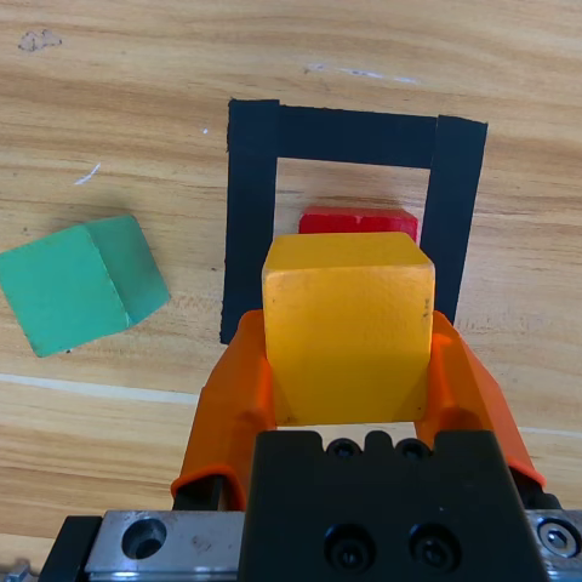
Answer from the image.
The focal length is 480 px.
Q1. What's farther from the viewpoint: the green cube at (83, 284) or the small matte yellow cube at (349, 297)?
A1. The green cube

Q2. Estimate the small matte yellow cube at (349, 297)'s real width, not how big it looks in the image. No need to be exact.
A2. 0.04 m

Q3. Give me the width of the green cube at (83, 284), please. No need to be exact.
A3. 0.05 m

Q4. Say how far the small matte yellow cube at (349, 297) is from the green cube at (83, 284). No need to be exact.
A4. 0.11 m

